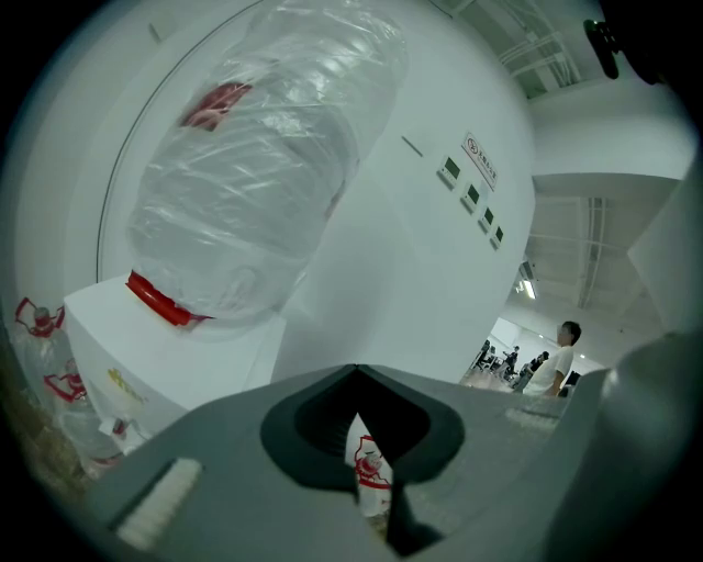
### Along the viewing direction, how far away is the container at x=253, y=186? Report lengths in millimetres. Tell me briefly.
111mm.

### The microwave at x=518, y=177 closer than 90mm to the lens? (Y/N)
No microwave in view, so I can't say.

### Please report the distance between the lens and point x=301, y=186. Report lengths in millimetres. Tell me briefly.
It's 138mm away.

